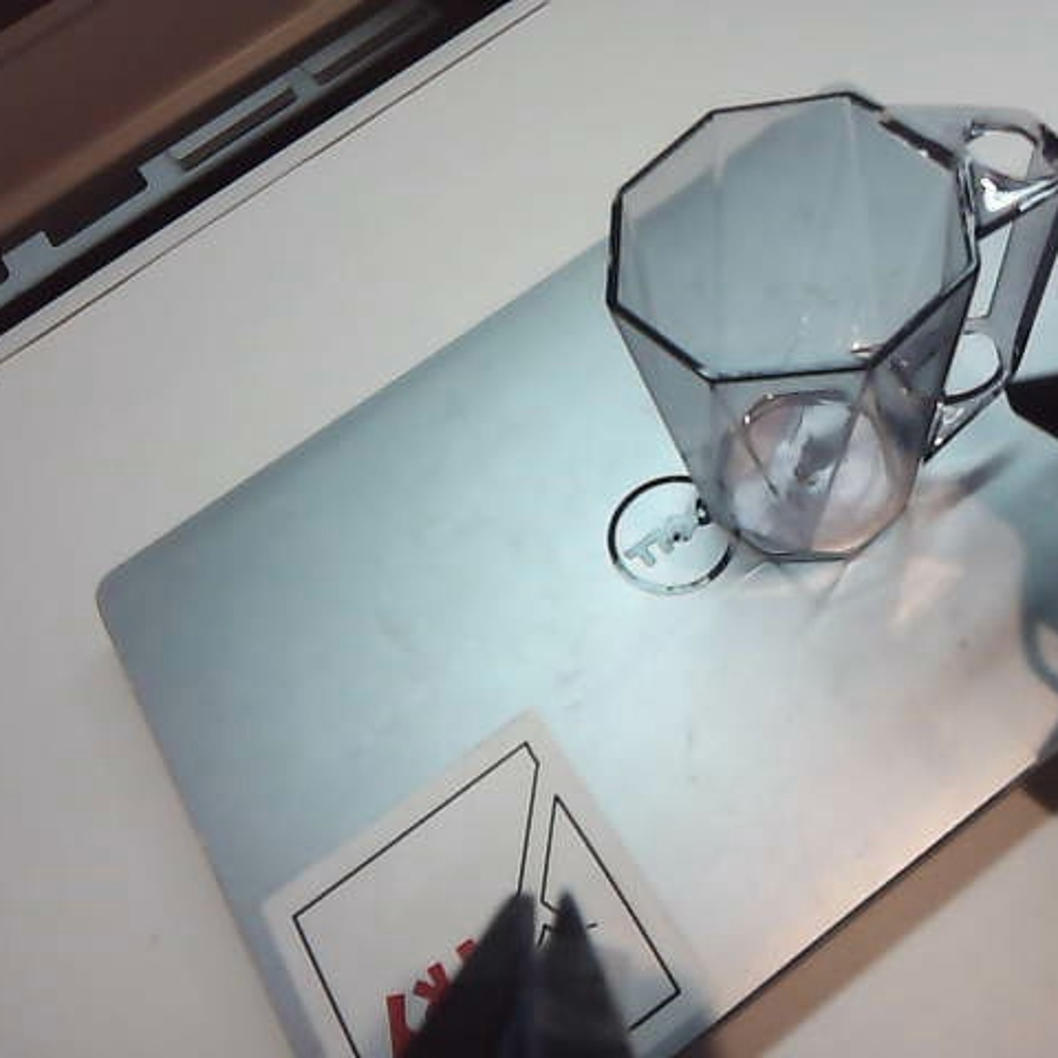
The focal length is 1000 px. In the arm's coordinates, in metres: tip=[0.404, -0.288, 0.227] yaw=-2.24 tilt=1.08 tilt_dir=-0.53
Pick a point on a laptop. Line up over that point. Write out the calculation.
Laptop: at (426, 598)
Where the gripper would land: below the image
Error right in the image: about -0.097 m
Error up in the image: about 0.125 m
Image right, in the arm's axes = (cos(yaw), sin(yaw)) = (cos(-2.24), sin(-2.24)) = (-0.620, -0.784)
Image up, in the arm's axes = (-sin(yaw), cos(yaw)) = (0.784, -0.620)
Move = error right * image right + error up * image up = -0.097 * (-0.620, -0.784) + 0.125 * (0.784, -0.620) = (0.158, -0.001) m
New position = tip + move = (0.404, -0.288) + (0.158, -0.001) = (0.562, -0.289) m
Length of the move = sqrt(0.158^2 + (-0.001)^2) = 0.158 m
Already lined up (within 0.02 m)? 0.158 >= 0.02, so no
